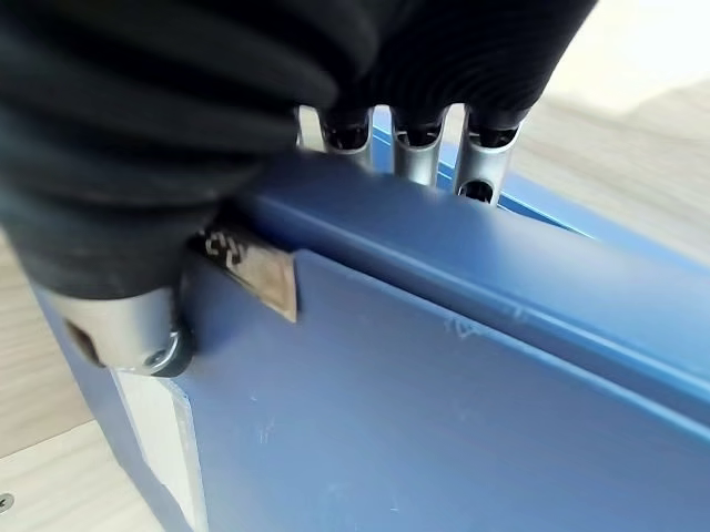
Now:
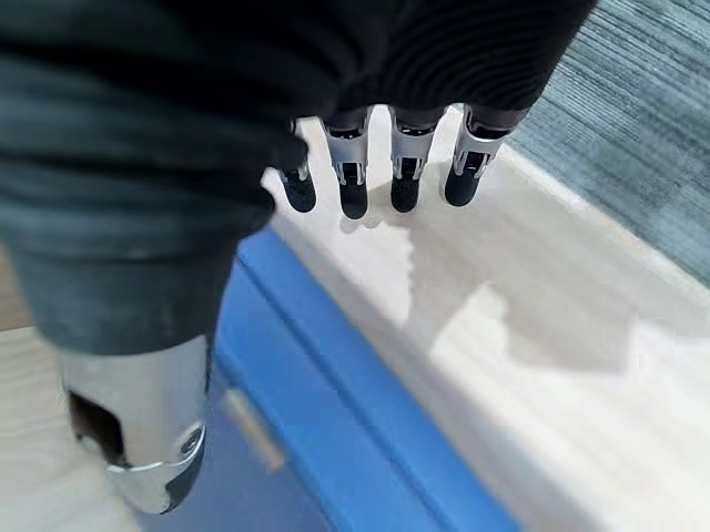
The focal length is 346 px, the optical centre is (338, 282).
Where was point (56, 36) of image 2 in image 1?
on the gripper
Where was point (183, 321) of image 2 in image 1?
on the gripper
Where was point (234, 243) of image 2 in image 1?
on the gripper
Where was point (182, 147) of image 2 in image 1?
on the gripper
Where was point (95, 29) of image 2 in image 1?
on the gripper
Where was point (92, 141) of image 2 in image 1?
on the gripper
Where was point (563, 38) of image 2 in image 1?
on the gripper
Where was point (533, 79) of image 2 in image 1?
on the gripper
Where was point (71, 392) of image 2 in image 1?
on the gripper
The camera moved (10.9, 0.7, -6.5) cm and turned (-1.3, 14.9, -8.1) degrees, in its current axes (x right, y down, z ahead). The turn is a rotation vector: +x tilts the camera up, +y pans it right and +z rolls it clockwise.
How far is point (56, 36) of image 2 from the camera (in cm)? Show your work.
Same point in image 1: it moves with the camera, so can't triangulate
Depth ≈ 3.3 cm
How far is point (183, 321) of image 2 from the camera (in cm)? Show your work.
Same point in image 1: it moves with the camera, so can't triangulate
Depth ≈ 5.5 cm
